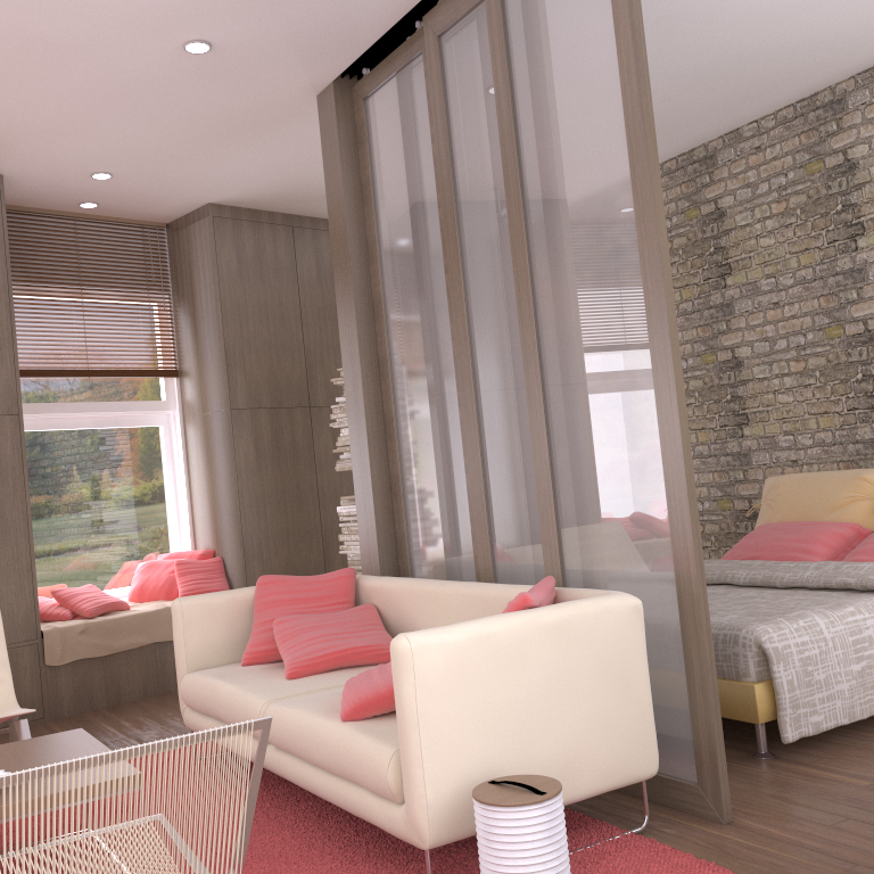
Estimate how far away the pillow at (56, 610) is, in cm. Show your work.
Edge pixels: (39, 616), (74, 616)
Real size ≈ 22.1 cm
Apparent size = 74 − 39 = 35 px
Focal length ≈ 1010 px
Depth = focal length × real size / apparent size = 1010 × 22.1 / 35 = 637.7 cm
